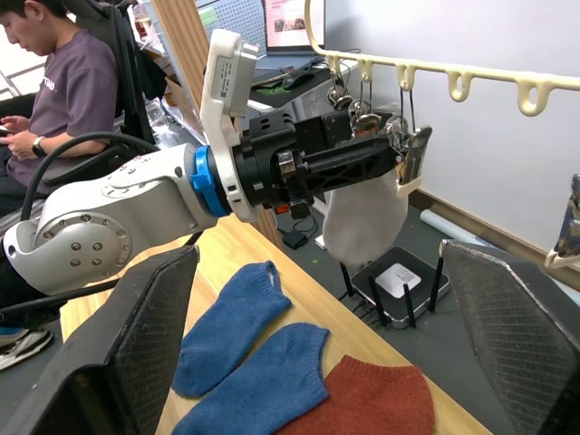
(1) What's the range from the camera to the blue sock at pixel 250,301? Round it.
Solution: Approx. 41 centimeters.
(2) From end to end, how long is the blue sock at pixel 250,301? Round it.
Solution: Approx. 17 centimeters.
